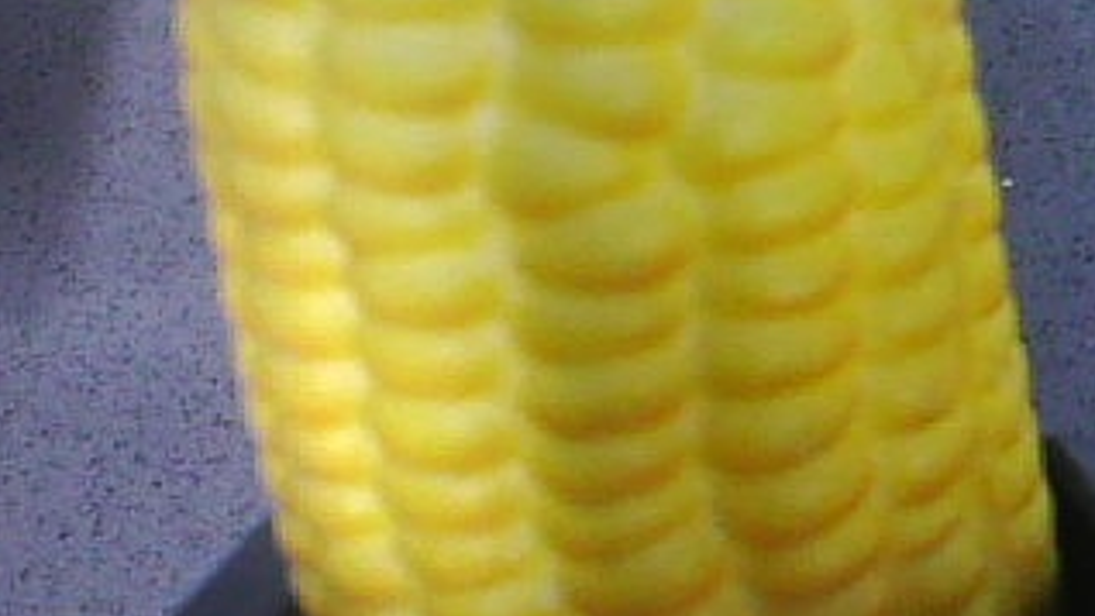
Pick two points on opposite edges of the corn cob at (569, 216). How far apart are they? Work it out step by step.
Physical span: about 4.2 cm
Edges: (225, 274), (985, 147)
Apparent span = sqrt((985 - 225)^2 + (274 - 147)^2) = 771 px
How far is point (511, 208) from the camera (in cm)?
8.2
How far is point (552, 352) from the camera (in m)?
0.083
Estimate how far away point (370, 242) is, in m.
0.084
